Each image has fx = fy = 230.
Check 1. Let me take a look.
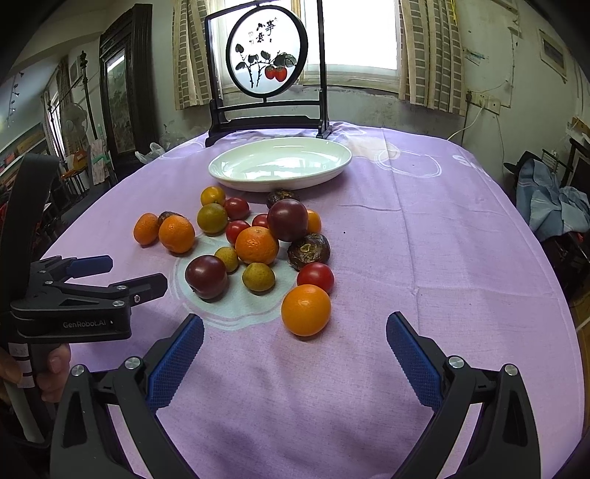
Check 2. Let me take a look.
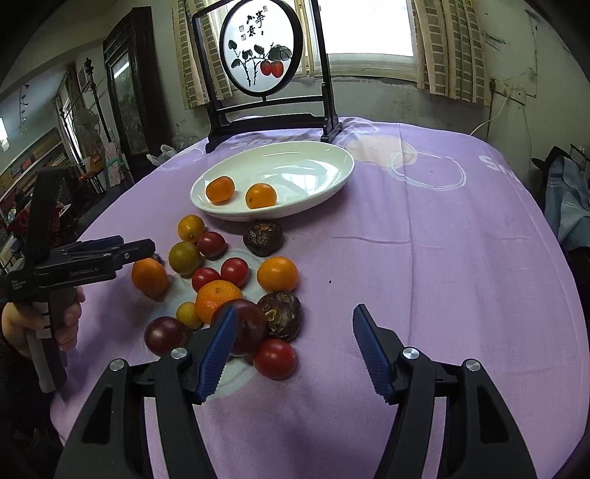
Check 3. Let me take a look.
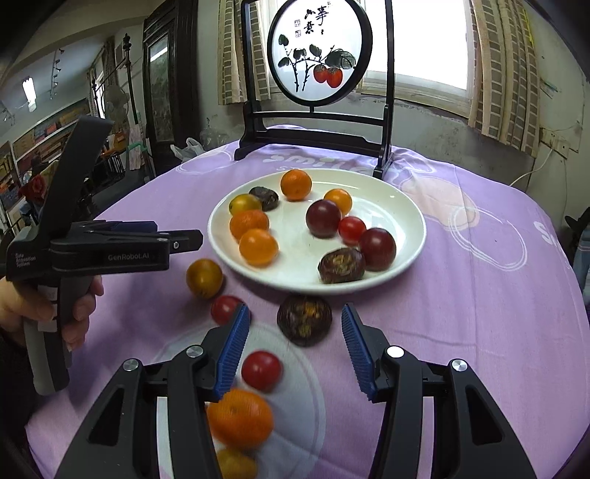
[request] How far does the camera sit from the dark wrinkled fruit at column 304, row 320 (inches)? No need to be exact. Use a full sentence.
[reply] The dark wrinkled fruit at column 304, row 320 is at a depth of 6 inches.
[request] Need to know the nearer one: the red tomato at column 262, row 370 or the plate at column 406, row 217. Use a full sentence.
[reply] Checking the red tomato at column 262, row 370 against the plate at column 406, row 217, the one with less depth is the red tomato.
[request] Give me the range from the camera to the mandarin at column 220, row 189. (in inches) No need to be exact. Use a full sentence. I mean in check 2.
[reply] Measured from the camera, the mandarin at column 220, row 189 is 12 inches away.
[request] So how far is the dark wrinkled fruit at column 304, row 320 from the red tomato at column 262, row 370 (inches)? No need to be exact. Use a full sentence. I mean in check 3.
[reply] Between the dark wrinkled fruit at column 304, row 320 and the red tomato at column 262, row 370, the distance is 2 inches.
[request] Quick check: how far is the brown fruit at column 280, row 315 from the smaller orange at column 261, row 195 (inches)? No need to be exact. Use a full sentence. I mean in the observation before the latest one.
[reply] The real-world distance between the brown fruit at column 280, row 315 and the smaller orange at column 261, row 195 is approximately 7 inches.
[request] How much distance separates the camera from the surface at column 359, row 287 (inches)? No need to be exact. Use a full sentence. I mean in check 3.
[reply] The surface at column 359, row 287 is at a depth of 7 inches.
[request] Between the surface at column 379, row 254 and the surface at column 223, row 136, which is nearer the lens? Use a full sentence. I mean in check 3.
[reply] Of the surface at column 223, row 136 and the surface at column 379, row 254, the one in front from the camera's view is the surface at column 379, row 254.
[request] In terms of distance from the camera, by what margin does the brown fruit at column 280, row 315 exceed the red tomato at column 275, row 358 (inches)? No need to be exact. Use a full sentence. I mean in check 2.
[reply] From the camera, the brown fruit at column 280, row 315 is more distant than the red tomato at column 275, row 358 by 1 inch.
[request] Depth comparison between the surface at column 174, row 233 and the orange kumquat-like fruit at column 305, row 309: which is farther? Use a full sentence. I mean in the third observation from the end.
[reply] From the camera's viewpoint, the farther of the surface at column 174, row 233 and the orange kumquat-like fruit at column 305, row 309 is the surface at column 174, row 233.
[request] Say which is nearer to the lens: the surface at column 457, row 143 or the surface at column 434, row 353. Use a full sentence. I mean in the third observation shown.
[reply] From the camera's viewpoint, the closer of the surface at column 457, row 143 and the surface at column 434, row 353 is the surface at column 434, row 353.
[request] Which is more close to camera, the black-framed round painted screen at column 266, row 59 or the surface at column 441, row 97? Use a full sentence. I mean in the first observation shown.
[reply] Out of the black-framed round painted screen at column 266, row 59 and the surface at column 441, row 97, closest to the camera is the black-framed round painted screen at column 266, row 59.
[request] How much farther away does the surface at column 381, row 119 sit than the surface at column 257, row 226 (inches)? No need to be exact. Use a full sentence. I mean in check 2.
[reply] Taking the surface at column 257, row 226 as the reference, the surface at column 381, row 119 is farther away by 27 inches.
